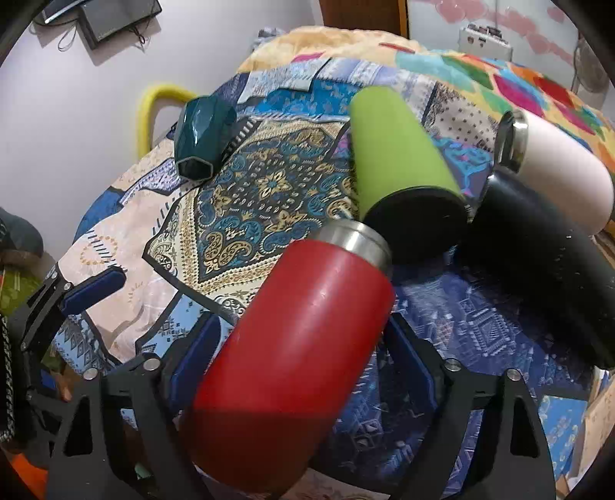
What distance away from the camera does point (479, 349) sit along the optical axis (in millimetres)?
105

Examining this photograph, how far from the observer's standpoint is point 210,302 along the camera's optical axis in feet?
0.507

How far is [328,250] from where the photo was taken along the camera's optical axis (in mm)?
93

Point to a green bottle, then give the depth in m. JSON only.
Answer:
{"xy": [399, 153], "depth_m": 0.115}

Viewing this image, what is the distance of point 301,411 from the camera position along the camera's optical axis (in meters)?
0.070

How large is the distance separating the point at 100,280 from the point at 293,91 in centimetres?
48.0

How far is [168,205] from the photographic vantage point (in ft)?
0.726

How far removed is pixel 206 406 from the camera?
7.1cm

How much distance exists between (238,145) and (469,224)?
0.254 meters

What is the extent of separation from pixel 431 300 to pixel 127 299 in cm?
24.0

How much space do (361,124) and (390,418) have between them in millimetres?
197

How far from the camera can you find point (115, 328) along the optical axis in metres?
0.153

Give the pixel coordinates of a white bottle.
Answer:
[557,161]

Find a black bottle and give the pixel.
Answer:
[546, 265]

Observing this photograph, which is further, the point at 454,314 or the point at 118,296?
the point at 118,296

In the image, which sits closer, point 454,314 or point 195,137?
point 454,314

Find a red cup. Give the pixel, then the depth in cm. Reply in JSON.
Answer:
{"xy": [303, 334], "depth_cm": 7.9}

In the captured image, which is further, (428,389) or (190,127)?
(190,127)

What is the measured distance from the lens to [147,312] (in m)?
0.155

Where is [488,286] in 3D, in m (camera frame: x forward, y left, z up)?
(0.122, -0.126, -0.021)

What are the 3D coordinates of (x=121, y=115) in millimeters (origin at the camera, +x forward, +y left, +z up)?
(738, 857, 667)
